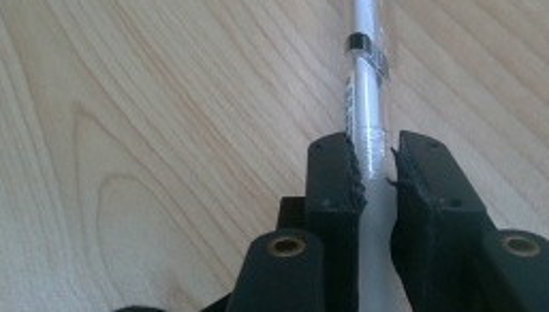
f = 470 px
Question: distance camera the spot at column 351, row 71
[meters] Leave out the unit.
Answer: 0.102

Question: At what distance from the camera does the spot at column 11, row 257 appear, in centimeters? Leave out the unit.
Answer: 14.6

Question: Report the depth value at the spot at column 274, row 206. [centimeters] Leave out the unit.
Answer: 13.6

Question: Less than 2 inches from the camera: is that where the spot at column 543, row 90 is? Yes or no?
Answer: No.

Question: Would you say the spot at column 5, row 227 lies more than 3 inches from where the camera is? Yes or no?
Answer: Yes.

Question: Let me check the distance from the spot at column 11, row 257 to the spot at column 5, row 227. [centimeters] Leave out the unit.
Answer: 1.0

